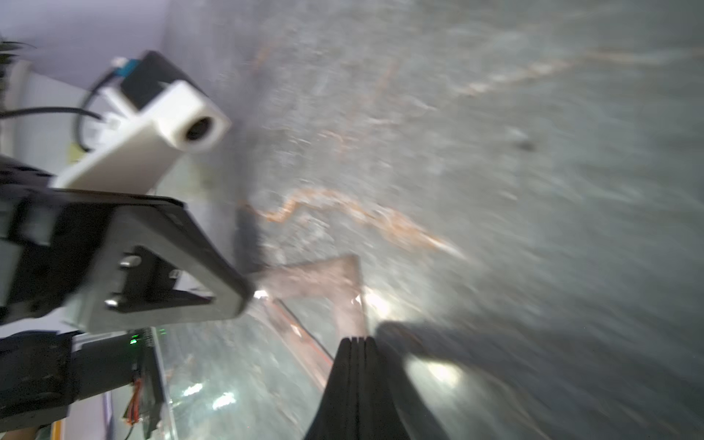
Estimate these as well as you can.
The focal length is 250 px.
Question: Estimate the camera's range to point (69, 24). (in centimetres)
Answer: 37.5 centimetres

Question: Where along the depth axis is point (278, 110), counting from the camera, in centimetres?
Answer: 15.9 centimetres

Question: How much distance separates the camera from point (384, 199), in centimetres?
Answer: 10.1 centimetres

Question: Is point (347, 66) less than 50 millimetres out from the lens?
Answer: No

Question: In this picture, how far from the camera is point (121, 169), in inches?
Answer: 5.1 inches

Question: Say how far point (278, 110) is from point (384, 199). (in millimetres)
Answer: 101 millimetres

